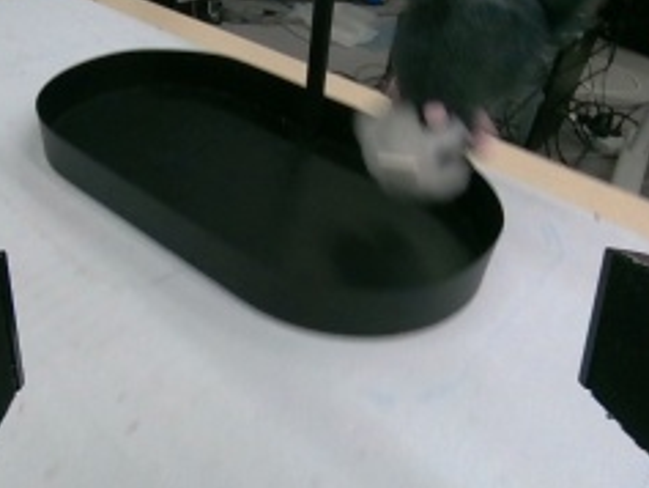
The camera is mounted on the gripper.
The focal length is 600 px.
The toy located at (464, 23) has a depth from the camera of 0.259 m.
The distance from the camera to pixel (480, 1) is 0.255 m.
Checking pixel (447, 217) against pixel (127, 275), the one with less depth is pixel (127, 275).
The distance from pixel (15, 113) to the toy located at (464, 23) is 0.296 m.
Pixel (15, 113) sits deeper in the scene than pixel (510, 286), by 0.068 m.
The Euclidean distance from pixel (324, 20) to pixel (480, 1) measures 0.107 m.
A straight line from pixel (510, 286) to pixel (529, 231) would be 0.055 m long.
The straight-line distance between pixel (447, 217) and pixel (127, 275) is 0.179 m.
